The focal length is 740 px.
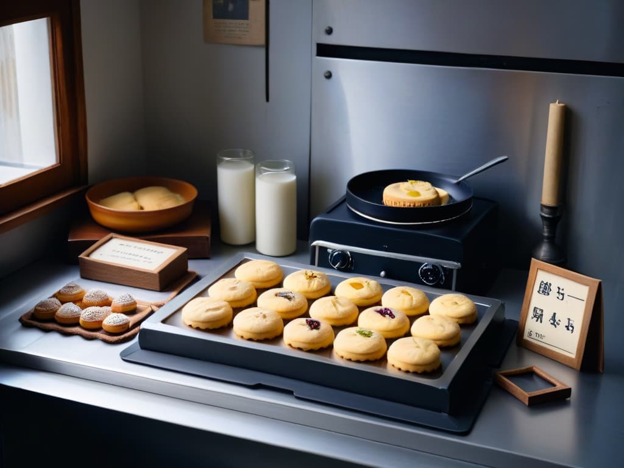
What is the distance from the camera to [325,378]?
1.31 metres

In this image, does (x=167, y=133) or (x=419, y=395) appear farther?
(x=167, y=133)

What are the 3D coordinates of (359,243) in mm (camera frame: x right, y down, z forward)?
(106, 21, 1673)

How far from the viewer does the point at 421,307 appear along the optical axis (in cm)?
148

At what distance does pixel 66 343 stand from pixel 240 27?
978mm

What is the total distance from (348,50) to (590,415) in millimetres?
1096

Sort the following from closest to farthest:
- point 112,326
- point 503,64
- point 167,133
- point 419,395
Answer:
point 419,395
point 112,326
point 503,64
point 167,133

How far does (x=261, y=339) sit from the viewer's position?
4.53 ft

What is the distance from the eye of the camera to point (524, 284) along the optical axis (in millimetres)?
1815

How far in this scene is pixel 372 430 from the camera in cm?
125

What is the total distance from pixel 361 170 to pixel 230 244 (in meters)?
0.40

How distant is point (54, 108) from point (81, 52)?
0.16 metres

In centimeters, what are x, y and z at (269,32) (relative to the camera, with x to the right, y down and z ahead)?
(-11, -54, 199)

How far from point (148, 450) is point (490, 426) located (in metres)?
0.64

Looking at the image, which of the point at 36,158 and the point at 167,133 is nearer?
the point at 36,158

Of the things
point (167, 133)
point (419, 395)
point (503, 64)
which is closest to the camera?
point (419, 395)

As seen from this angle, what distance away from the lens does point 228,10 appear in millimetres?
1999

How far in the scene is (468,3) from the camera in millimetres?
1771

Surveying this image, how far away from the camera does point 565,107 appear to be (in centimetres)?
173

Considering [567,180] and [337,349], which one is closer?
[337,349]

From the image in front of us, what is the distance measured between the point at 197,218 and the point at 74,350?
0.59 metres

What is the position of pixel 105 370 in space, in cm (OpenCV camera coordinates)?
(-39, 26, 140)

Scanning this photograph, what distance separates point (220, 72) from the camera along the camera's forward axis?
81.5 inches
